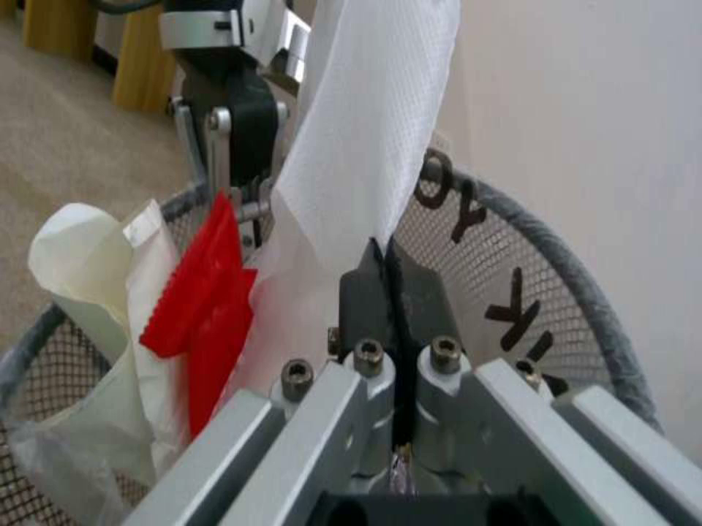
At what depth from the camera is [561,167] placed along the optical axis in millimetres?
1059

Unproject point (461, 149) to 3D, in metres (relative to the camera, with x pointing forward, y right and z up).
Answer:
(1.115, 0.343, 0.280)

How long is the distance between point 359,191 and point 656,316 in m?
1.30

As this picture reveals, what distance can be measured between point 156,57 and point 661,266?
5.361 feet

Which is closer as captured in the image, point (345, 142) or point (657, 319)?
point (345, 142)

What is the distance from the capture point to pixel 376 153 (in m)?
0.14

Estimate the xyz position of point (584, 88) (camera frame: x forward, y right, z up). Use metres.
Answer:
(1.008, 0.665, 0.387)

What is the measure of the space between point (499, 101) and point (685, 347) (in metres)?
0.78

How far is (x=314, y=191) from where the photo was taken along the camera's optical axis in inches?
6.23

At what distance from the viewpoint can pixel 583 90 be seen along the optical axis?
1.01 meters

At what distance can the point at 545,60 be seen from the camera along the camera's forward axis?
1.02 metres

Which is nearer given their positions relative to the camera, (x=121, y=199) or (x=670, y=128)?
(x=121, y=199)

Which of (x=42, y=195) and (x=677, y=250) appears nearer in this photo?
(x=42, y=195)

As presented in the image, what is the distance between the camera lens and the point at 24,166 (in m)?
0.63

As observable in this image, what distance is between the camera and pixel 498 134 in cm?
108.3

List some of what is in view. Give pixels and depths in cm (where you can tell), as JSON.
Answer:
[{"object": "slipper", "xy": [365, 124], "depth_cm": 14.1}, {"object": "bin", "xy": [541, 256]}, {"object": "red wrapper", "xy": [197, 299]}]

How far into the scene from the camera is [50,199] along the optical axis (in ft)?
1.95

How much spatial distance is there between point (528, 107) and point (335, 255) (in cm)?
110.0
